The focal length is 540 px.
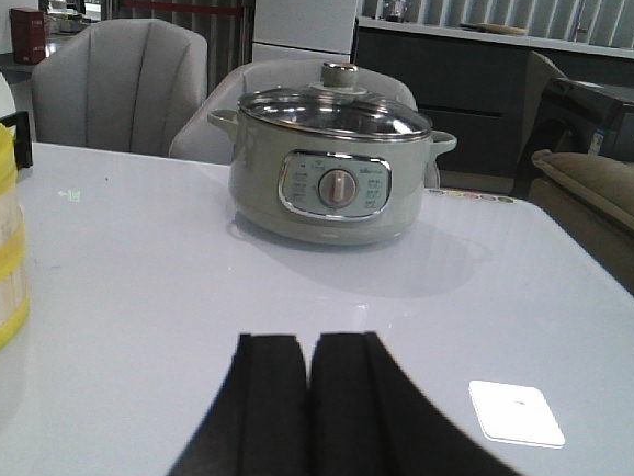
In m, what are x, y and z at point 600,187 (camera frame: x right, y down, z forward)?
(0.713, -0.129, 1.389)

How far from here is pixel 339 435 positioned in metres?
0.091

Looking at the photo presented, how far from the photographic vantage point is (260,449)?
8.5 centimetres

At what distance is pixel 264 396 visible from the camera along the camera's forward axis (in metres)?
0.098

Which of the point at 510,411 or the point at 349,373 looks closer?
the point at 349,373

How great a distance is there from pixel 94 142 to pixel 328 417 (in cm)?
156.6

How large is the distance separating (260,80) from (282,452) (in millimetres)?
992

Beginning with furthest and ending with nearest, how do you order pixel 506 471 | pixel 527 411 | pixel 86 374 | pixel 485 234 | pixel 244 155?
pixel 485 234
pixel 244 155
pixel 527 411
pixel 86 374
pixel 506 471

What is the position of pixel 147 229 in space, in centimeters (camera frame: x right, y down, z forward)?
(-19.7, -1.0, 62.4)

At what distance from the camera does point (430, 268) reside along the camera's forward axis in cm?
62.3

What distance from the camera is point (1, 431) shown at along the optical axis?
1.094 ft

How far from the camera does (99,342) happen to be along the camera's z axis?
0.424 meters

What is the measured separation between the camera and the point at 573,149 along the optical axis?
1.865 metres

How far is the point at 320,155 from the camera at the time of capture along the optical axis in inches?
22.16

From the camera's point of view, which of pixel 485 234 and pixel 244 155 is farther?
pixel 485 234

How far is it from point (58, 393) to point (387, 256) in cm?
38.4

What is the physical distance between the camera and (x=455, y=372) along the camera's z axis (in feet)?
1.471

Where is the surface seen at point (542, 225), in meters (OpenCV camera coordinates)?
(0.330, -0.019, 0.805)

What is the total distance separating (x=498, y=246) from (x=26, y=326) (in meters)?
0.549

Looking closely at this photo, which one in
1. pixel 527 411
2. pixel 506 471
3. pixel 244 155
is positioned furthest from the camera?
pixel 244 155

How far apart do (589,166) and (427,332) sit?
1.203 metres

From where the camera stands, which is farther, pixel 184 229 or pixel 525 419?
pixel 184 229

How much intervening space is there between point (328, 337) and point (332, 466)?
4.1 cm
